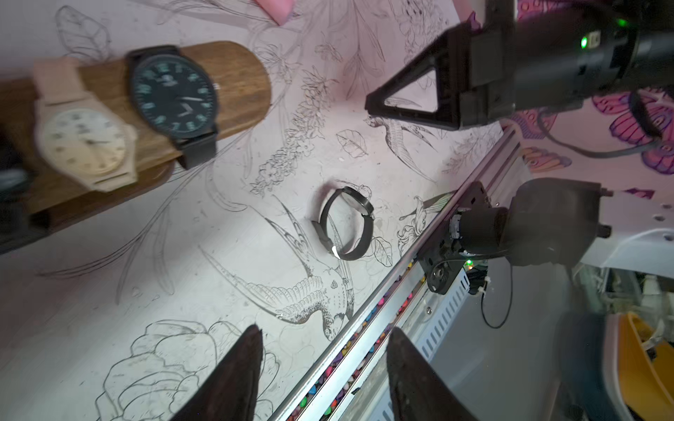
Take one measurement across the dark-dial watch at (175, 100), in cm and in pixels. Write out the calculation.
Real size ~ 4.0 cm
Opposite edges: (148, 124), (207, 74)
Size in pixels = sqrt((207 - 148)**2 + (124 - 74)**2) = 77 px
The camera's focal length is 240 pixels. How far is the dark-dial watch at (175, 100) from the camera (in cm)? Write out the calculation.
Distance from the camera = focal length * real size / size in pixels = 240 * 4.0 / 77 = 12.5 cm
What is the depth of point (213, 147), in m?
0.15
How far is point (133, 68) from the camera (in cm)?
11.3
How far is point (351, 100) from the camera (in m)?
0.30
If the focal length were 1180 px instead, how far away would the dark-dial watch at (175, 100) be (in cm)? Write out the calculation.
Distance from the camera = focal length * real size / size in pixels = 1180 * 4.0 / 77 = 61.3 cm
